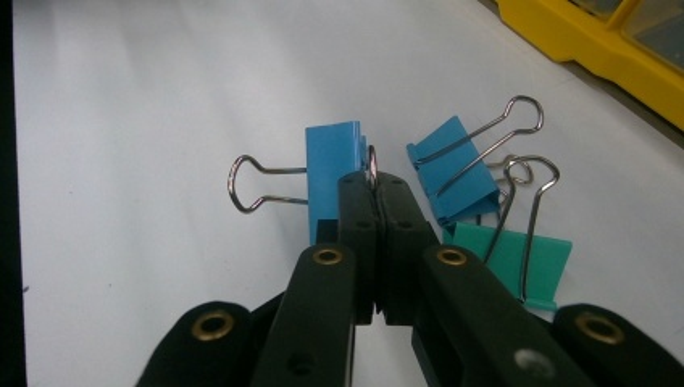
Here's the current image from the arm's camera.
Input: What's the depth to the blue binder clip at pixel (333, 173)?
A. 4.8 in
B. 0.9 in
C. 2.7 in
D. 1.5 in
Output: A
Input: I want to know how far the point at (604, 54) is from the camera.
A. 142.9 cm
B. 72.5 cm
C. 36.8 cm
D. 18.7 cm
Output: D
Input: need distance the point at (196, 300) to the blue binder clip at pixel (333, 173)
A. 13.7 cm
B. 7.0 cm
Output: B
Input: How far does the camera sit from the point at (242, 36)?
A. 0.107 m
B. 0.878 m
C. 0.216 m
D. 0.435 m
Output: C
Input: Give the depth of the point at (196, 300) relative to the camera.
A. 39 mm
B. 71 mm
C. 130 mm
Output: C
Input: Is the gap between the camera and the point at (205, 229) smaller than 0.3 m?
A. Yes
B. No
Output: A
